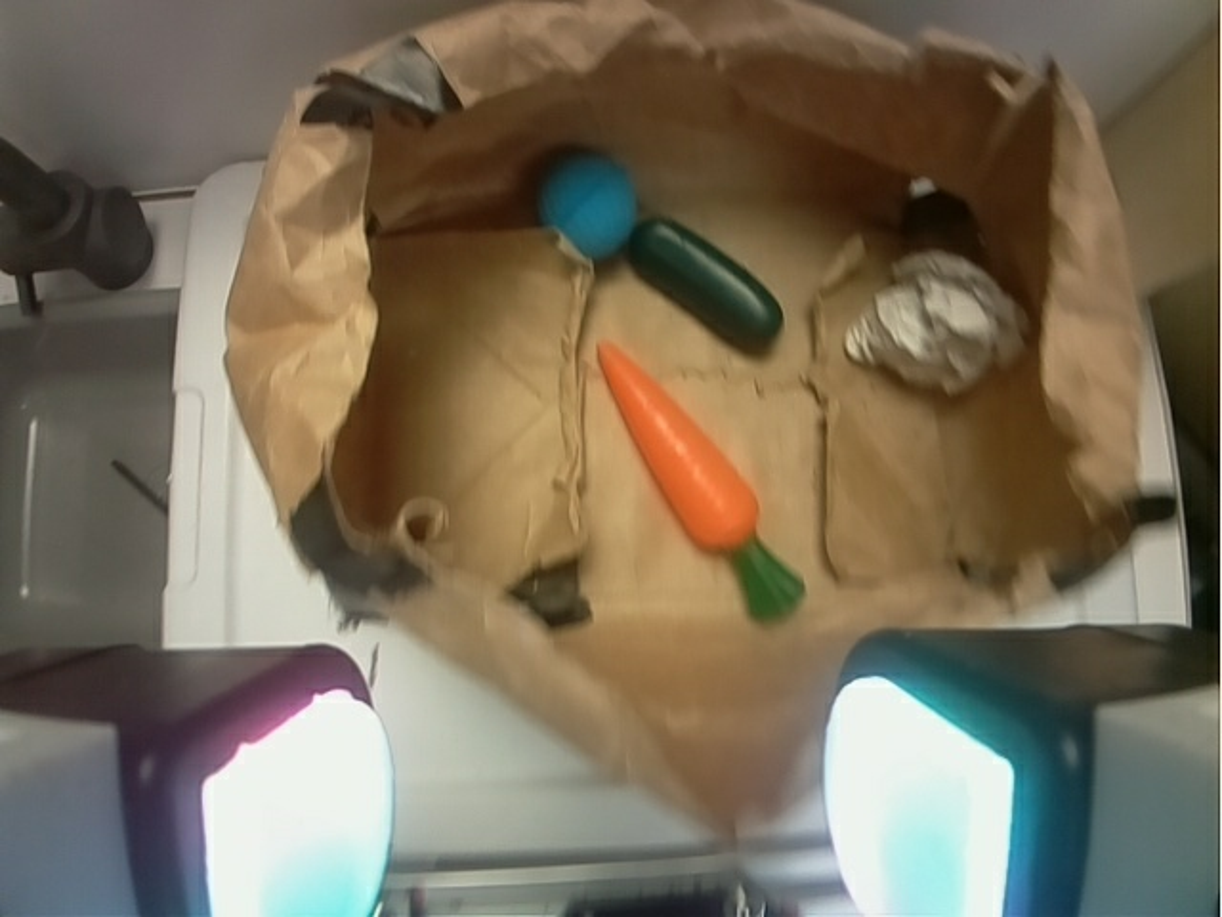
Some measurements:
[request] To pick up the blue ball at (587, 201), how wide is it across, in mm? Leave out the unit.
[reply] 39
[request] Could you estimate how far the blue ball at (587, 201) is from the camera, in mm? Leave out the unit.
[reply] 243
